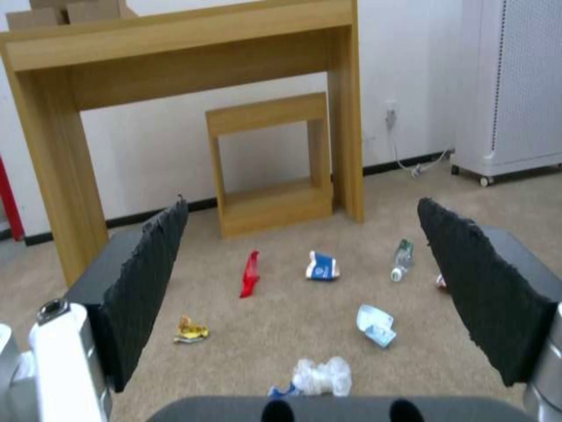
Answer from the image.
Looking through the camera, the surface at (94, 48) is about 40.5 inches away.
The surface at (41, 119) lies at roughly 43.4 inches from the camera.
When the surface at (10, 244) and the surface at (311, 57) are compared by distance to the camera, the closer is the surface at (311, 57).
